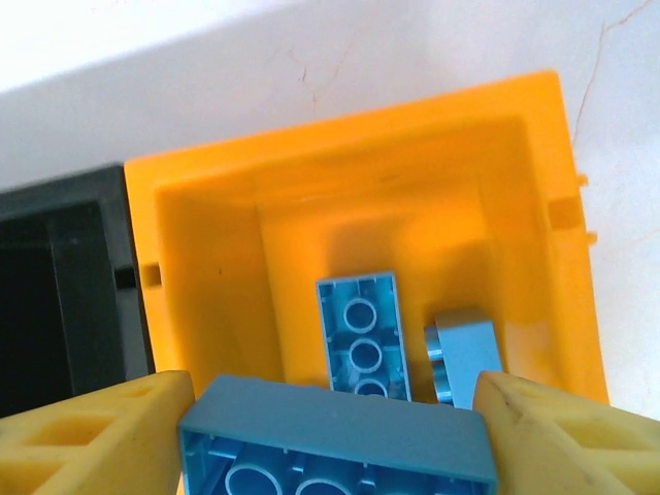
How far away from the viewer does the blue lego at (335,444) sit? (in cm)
7.7 cm
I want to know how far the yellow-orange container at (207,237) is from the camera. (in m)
0.141 m
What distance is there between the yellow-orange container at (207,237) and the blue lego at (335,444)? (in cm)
8.8 cm
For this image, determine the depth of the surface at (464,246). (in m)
0.171 m
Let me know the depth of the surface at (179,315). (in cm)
12.0 cm
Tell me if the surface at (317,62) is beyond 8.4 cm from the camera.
Yes
